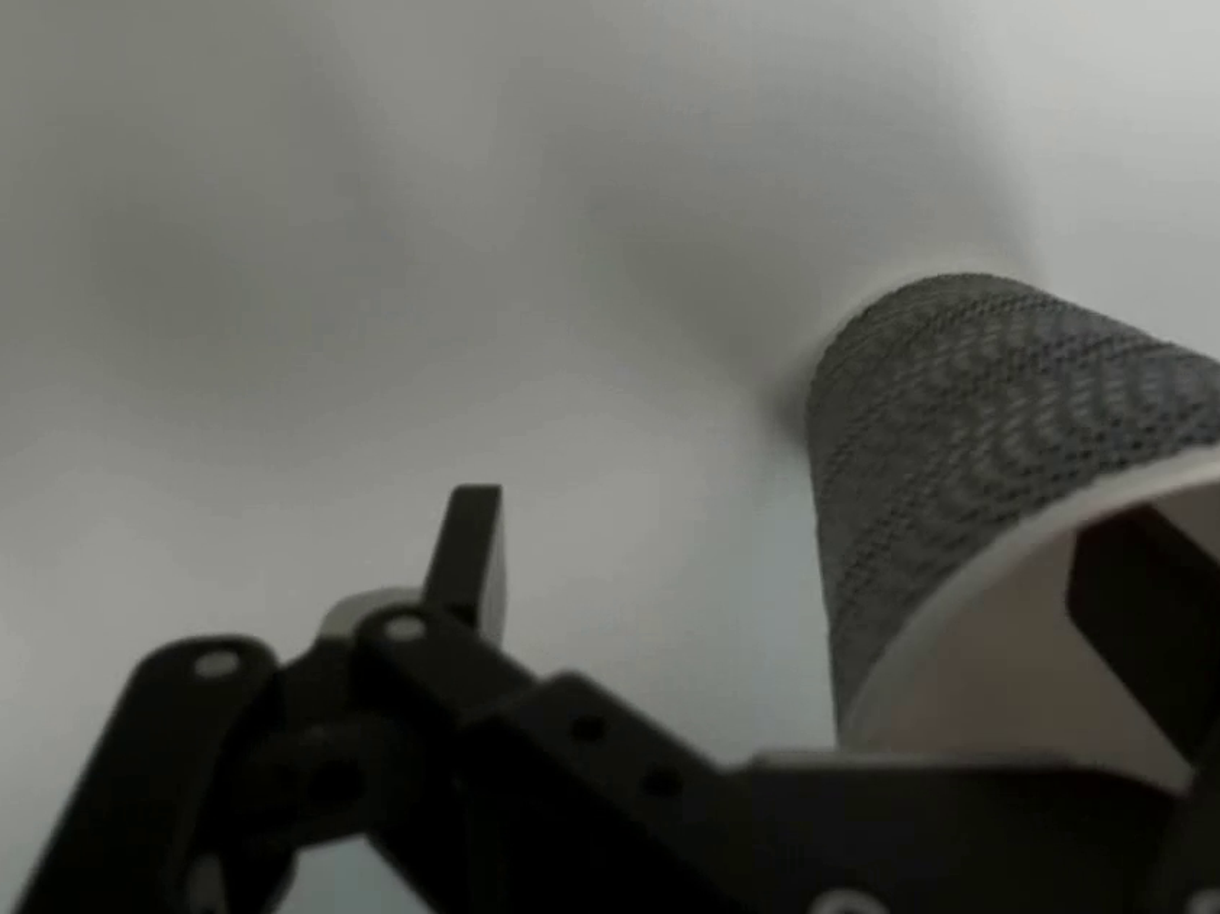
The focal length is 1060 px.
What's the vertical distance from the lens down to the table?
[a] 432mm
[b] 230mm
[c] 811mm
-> [b]
